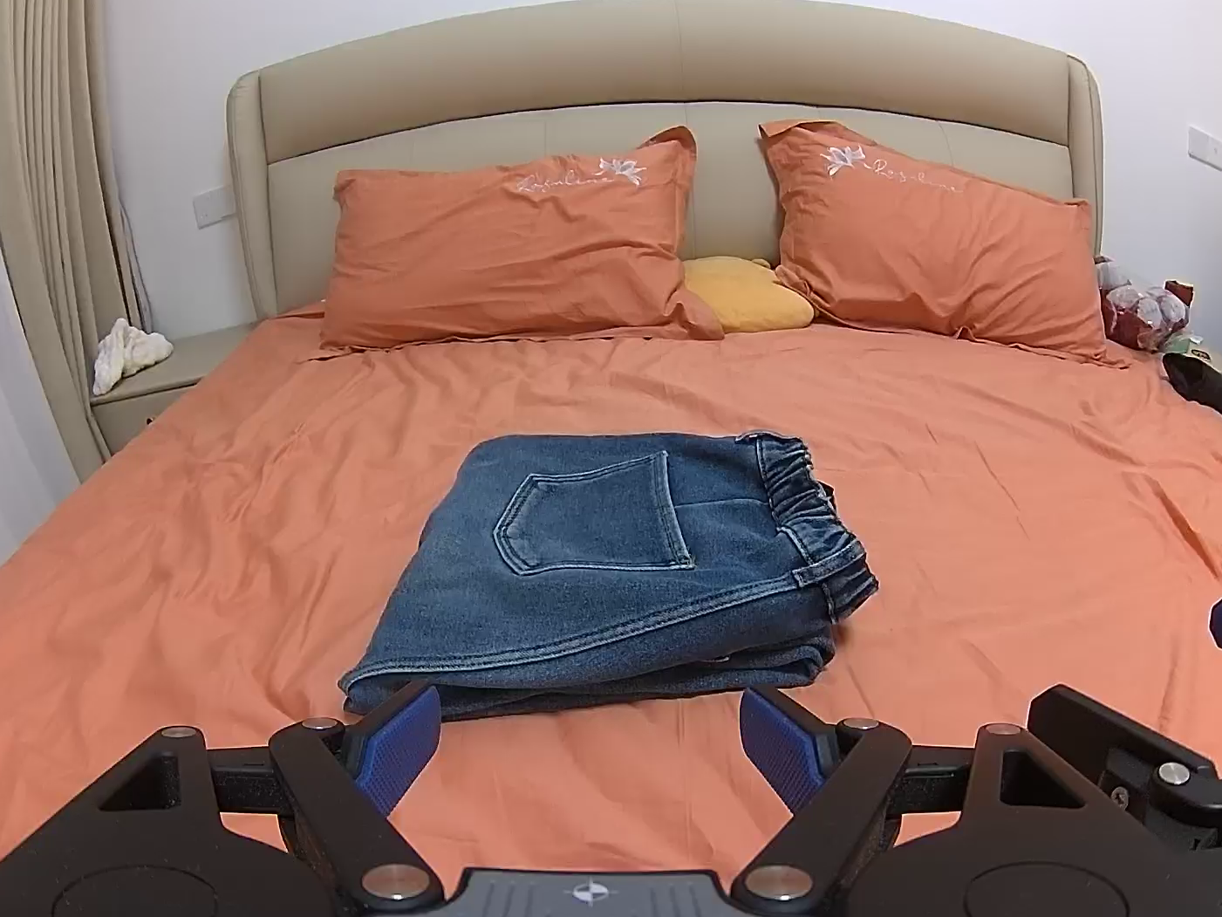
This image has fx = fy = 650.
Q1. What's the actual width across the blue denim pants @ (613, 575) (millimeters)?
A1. About 317 millimeters, judging by the image.

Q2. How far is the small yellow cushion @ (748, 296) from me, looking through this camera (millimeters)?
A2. Roughly 1001 millimeters.

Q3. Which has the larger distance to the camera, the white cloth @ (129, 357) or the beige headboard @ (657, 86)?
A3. The white cloth.

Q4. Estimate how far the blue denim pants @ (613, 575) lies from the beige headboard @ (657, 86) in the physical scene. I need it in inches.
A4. I'd say 43.9 inches.

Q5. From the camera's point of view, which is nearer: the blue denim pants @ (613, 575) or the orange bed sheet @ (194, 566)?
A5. I'd say the blue denim pants.

